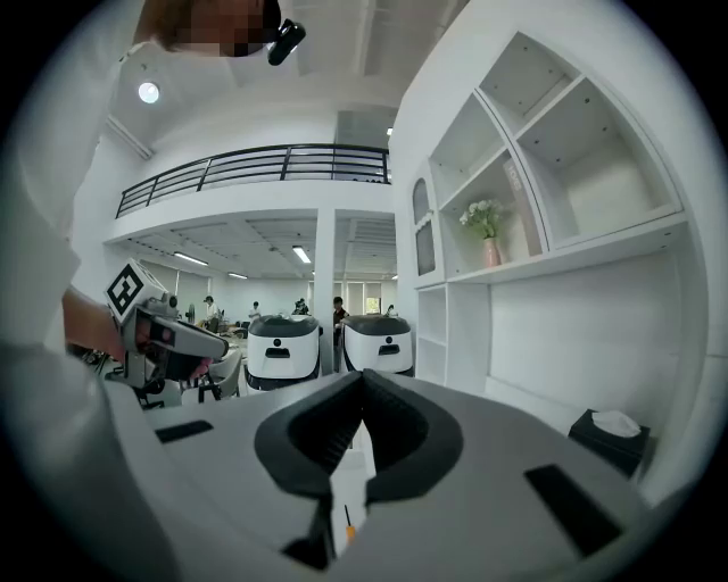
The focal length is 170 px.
### How far do you reckon the spot at [209, 233] is from the spot at [234, 149] (centimeters)? Digits only.
165

### whether the spot at [209, 233] is farther from the viewer than the spot at [269, 272]
No

### how far is the spot at [347, 235] from the spot at [274, 373] in real life
Report lengths in centimeters. Digits only.
249

### Depth estimate for the spot at [274, 373], please. Report lengths in centimeters. Digits only.
101

### what depth is the spot at [347, 235] at
Report lengths in centimeters. Digits only.
297

